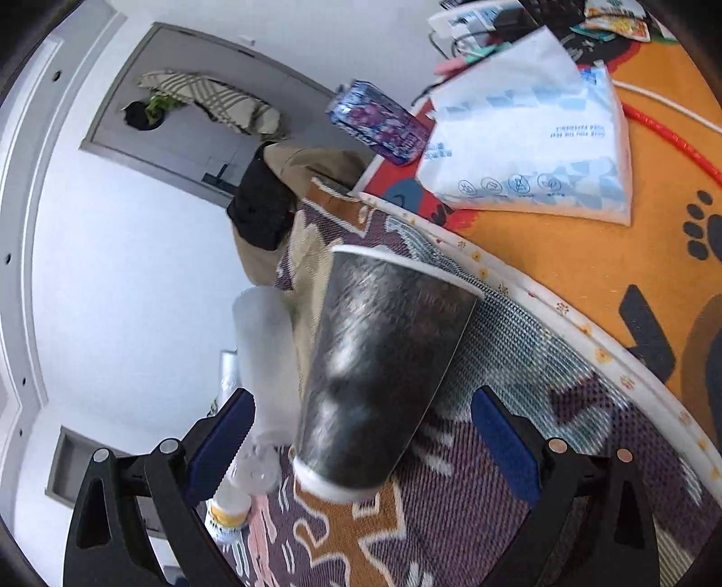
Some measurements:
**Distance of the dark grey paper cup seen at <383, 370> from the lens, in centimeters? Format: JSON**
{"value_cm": 12.0}

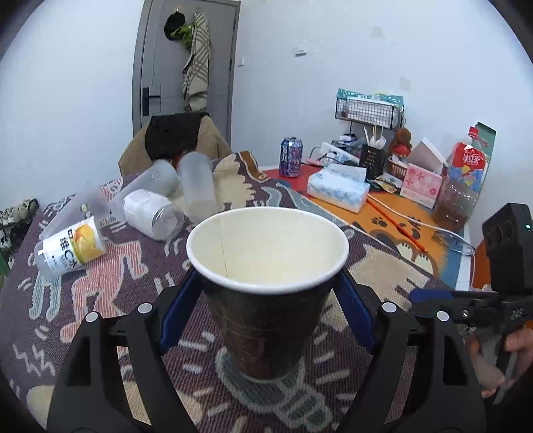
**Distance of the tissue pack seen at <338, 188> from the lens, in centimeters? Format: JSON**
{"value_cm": 44.8}

